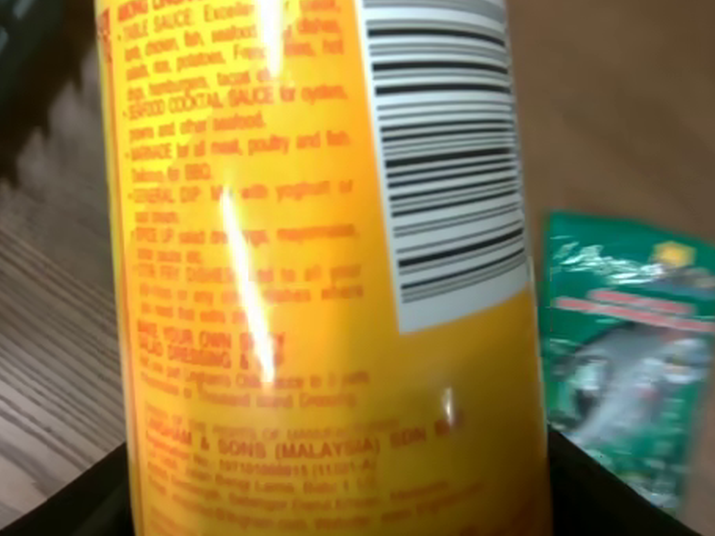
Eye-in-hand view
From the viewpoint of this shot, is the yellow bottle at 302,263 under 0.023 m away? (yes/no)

No.

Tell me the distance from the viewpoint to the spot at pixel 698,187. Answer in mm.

369 mm.

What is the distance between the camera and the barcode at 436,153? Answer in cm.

5.7 cm.

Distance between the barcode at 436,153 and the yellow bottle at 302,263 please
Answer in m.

0.020 m.

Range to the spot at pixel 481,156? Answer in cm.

6.2 cm.

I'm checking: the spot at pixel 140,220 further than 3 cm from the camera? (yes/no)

Yes.

